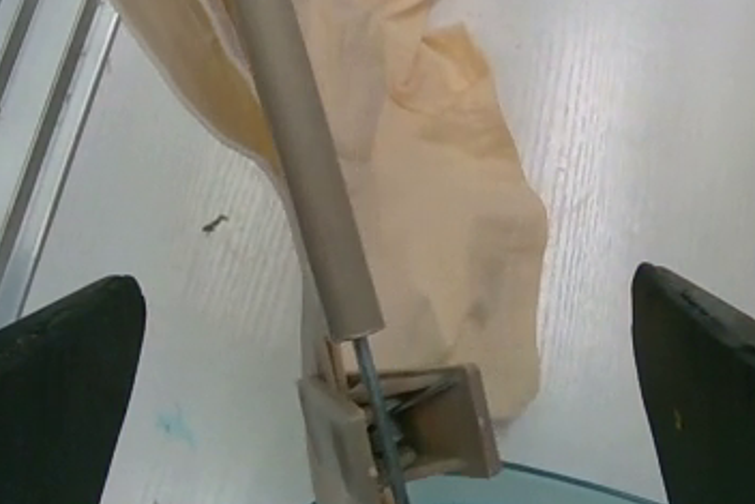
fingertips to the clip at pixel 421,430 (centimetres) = 3
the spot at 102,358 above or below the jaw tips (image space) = below
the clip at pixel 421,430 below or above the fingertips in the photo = below
